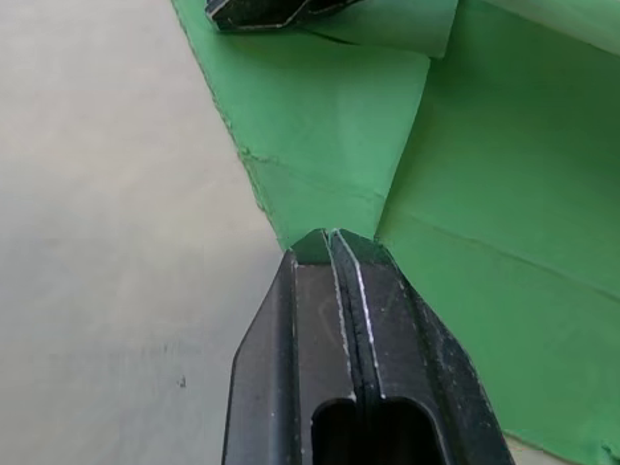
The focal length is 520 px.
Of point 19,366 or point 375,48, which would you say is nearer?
point 19,366

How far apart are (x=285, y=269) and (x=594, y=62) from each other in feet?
0.41

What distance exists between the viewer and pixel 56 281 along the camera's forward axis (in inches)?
3.46

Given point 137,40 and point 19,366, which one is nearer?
point 19,366

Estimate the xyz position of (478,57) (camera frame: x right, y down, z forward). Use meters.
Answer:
(0.045, -0.046, 0.138)

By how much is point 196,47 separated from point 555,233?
9.1cm

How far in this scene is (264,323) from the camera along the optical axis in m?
0.07

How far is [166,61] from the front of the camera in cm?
11.4

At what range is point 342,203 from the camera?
107mm

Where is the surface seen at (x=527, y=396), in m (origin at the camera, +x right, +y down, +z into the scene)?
(0.040, 0.030, 0.098)

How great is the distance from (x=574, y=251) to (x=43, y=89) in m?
0.12

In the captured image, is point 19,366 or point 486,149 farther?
point 486,149

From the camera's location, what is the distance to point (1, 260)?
0.286 ft

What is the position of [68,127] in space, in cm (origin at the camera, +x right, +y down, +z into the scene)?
(-4.9, -2.1, 10.2)

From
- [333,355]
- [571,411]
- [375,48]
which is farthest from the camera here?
[375,48]

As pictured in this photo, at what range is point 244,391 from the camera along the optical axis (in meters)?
0.06

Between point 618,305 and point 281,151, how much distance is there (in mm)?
78

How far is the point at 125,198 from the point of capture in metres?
0.10

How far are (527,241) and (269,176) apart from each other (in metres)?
0.06

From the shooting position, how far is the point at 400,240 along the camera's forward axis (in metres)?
0.11

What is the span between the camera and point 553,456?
0.10 m

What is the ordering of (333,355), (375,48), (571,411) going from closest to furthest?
(333,355) → (571,411) → (375,48)
